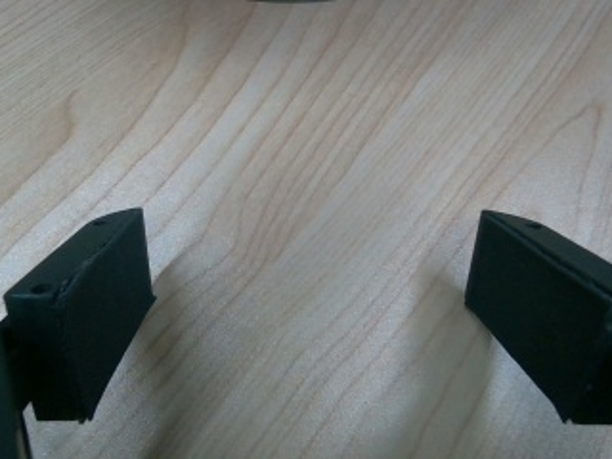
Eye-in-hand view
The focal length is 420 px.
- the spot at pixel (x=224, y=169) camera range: 0.117 meters.
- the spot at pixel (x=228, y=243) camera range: 0.107 meters.
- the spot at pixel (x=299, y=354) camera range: 0.096 meters.
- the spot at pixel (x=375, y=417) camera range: 0.091 meters.
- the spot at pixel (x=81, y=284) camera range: 0.063 meters.
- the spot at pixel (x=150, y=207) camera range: 0.110 meters.
